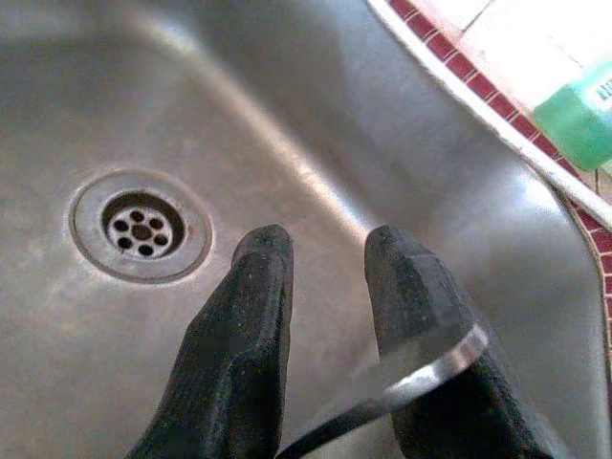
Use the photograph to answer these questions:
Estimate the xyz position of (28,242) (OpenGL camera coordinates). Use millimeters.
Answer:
(-163, -12, -222)

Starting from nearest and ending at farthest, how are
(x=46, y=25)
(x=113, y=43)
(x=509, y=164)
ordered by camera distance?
1. (x=509, y=164)
2. (x=46, y=25)
3. (x=113, y=43)

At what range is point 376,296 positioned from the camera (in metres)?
0.082

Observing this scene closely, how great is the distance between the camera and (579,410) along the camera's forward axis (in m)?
0.151

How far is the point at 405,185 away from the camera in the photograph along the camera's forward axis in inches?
11.33

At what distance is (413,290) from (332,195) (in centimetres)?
26.5

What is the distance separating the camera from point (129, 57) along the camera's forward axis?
32.3cm

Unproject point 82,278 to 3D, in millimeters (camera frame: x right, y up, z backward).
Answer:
(-133, -34, -226)

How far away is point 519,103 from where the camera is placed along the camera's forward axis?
0.870ft

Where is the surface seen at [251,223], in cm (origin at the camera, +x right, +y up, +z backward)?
(-4.3, -0.1, -30.2)

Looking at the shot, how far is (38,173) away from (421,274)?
0.262m

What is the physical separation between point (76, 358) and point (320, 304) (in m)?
0.162

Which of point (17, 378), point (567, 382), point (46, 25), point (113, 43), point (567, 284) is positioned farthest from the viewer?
point (113, 43)

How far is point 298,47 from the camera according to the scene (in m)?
0.293

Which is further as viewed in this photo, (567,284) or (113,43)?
(113,43)

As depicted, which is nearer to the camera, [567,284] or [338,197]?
[567,284]

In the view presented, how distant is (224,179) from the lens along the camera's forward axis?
0.312m

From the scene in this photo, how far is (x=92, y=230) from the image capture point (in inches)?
9.52

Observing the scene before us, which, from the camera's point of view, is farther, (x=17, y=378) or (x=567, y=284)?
(x=567, y=284)

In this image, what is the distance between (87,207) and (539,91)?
345 millimetres

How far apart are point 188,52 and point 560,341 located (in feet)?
1.136

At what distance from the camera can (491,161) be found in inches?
9.63

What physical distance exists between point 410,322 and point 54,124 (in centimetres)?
29.1
